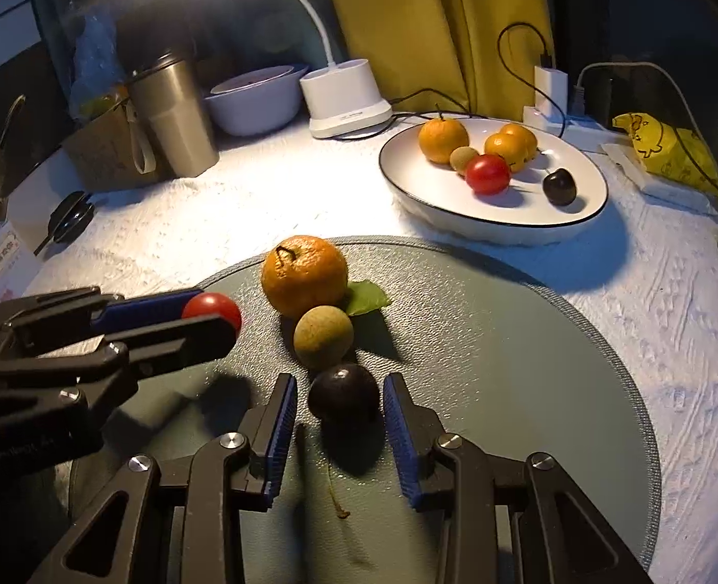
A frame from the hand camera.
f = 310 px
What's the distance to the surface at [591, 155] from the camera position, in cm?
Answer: 24.7 cm
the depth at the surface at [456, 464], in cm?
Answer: 6.9 cm
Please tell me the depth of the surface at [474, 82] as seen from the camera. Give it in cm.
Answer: 31.3 cm
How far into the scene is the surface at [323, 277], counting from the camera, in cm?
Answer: 14.1 cm
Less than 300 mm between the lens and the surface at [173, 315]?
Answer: yes
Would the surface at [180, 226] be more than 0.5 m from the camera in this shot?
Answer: no
